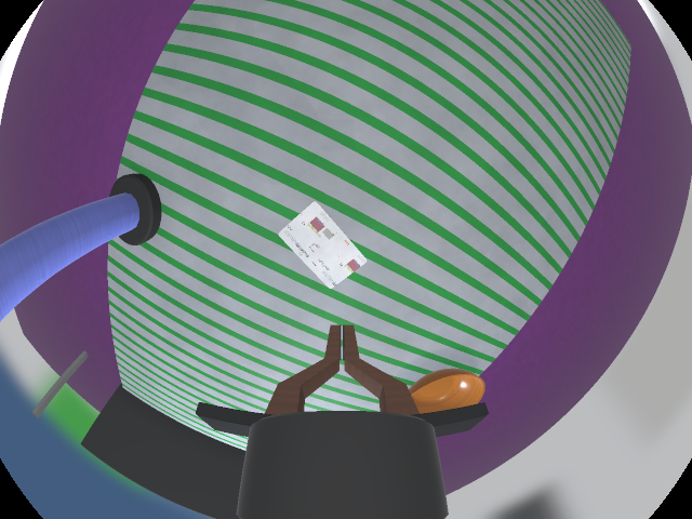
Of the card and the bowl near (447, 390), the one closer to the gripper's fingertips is the card.
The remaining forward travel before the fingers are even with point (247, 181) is 15.8cm.
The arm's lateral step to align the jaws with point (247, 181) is 9.8cm to the left.
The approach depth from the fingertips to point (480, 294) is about 13.4cm.
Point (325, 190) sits 15.9cm from the gripper's fingertips.
